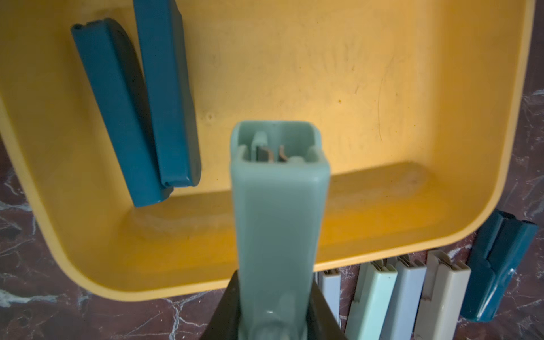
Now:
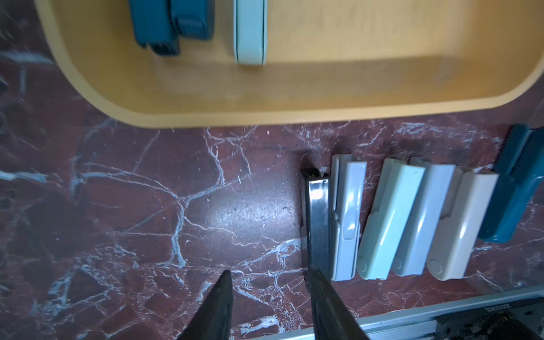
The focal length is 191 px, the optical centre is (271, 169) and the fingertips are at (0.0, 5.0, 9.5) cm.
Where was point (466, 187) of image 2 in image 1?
[442, 279]
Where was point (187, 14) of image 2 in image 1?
[174, 176]
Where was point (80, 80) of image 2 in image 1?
[77, 274]
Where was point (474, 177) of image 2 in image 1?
[448, 273]
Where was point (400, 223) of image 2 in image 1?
[379, 319]
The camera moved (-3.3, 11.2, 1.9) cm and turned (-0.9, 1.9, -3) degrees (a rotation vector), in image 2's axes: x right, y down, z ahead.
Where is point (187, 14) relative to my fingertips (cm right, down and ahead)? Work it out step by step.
Same point in image 1: (174, 176)
Lens distortion: small
With the camera's turn undone = (174, 176) rotated by (0.9, -1.9, 3) degrees = (166, 168)
Disparity in y = 168 - 14 = 154 px
Pixels from centre = 168 - 169 = -1 px
Depth = (focal length × move down - pixels from centre × move ahead) / disparity = (191 × 11.2 - (-1) × 1.9) / 154 = (2139.2 - (-1.9)) / 154 = 2141.1 / 154 = 13.9 cm
Right of the camera ≈ -6.1 cm
Down from the camera ≈ -10.6 cm
From the fingertips = (right, down, depth) - fingertips = (-6.1, -10.6, 13.9) - (0.0, 5.0, 9.5) = (-6.1, -15.6, 4.4) cm
Would the fingertips close on that exact spot? no
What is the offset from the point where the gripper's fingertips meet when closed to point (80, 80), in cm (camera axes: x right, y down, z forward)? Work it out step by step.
Same point in image 1: (77, 274)
Lens distortion: small
With the camera's turn undone = (77, 274) rotated by (0.9, -1.9, 3) degrees = (60, 263)
Disparity in y = 263 - 80 = 183 px
Pixels from centre = 263 - 169 = 94 px
Depth = (focal length × move down - pixels from centre × move ahead) / disparity = (191 × 11.2 - 94 × 1.9) / 183 = (2139.2 - 178.6) / 183 = 1960.6 / 183 = 10.7 cm
Right of the camera ≈ -10.7 cm
Down from the camera ≈ -4.7 cm
From the fingertips = (right, down, depth) - fingertips = (-10.7, -4.7, 10.7) - (0.0, 5.0, 9.5) = (-10.7, -9.7, 1.2) cm
Would the fingertips close on that exact spot? no
